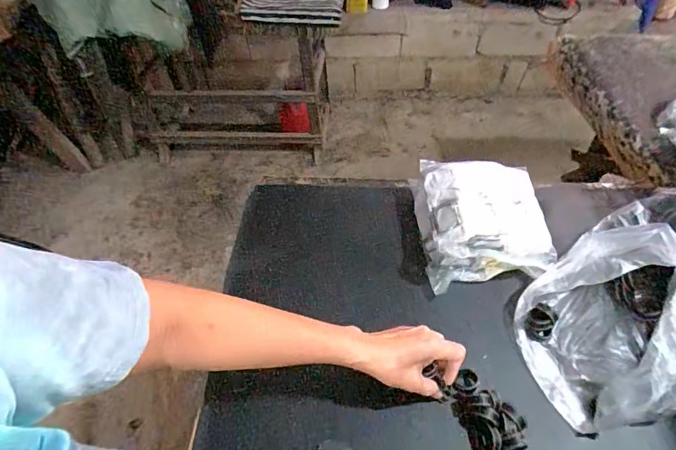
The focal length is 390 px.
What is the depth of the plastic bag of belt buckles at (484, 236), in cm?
62.0
